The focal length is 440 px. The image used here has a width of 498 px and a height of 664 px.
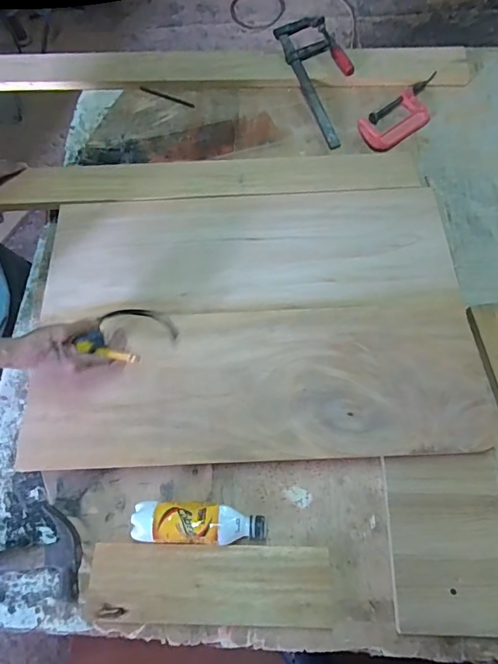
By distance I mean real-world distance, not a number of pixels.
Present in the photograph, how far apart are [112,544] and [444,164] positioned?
3.161 feet

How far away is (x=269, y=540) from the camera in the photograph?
0.666 metres

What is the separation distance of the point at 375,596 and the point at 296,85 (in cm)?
104.4

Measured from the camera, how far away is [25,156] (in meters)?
2.215

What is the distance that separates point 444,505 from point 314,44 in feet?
3.412

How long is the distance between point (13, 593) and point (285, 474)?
0.442m

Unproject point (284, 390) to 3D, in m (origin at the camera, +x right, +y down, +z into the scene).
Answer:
(0.057, 0.094, 0.702)

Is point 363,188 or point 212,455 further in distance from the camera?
point 363,188

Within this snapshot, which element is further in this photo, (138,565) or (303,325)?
(303,325)

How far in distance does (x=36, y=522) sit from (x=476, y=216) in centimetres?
97.8

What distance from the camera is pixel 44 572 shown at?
65.9 cm

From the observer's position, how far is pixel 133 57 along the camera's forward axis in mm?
1071

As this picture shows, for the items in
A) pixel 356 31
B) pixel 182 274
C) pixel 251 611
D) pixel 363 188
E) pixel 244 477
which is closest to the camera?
pixel 251 611

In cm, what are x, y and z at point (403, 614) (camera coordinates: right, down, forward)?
(21.6, 39.4, 61.0)

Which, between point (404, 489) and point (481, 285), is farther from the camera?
point (481, 285)

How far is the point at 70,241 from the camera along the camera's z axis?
84.6 centimetres

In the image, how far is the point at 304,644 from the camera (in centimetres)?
60.3

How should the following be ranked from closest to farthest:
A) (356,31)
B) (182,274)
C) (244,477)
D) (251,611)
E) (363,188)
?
(251,611)
(244,477)
(182,274)
(363,188)
(356,31)

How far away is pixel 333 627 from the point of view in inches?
23.94

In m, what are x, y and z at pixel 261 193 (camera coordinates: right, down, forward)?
(0.026, -0.283, 0.894)

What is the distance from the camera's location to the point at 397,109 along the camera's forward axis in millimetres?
1005

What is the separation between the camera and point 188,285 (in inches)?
30.65

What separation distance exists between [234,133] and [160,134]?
17.1cm
